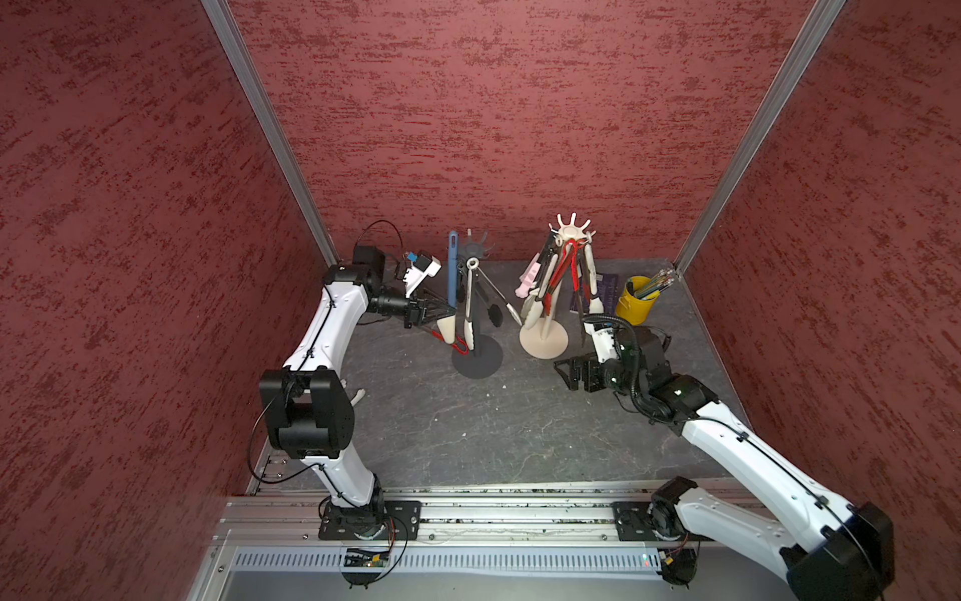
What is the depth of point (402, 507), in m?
0.771
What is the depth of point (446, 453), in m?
0.846
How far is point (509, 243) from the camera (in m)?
1.187
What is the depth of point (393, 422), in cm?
89.1
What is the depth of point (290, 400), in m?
0.506
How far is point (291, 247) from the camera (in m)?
1.010
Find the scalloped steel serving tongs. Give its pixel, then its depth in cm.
(533, 305), 82.2 cm
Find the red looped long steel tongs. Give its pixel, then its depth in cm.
(577, 246), 71.8 cm
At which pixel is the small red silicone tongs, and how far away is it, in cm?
(573, 244), 70.4 cm
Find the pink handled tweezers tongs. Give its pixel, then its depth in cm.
(527, 280), 80.0 cm
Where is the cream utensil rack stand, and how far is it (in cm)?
(543, 339), 103.8 cm
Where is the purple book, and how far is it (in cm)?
(608, 286), 116.0 cm
